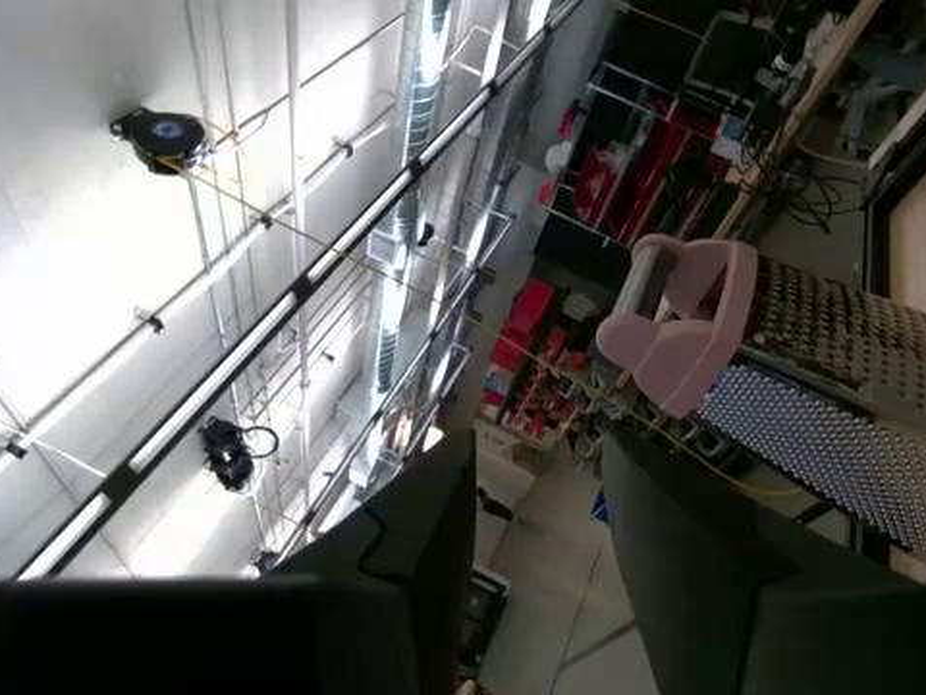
Prompt: How far away along the pointing direction is the grater located at (886,402) from the gripper fingertips in cm? Leave out the unit.
Response: 20.0

Prompt: How much lateral travel brings the tool tip in line with the grater located at (886,402) in cm? Leave out the unit. Use signs: + is right.
Response: +19.8

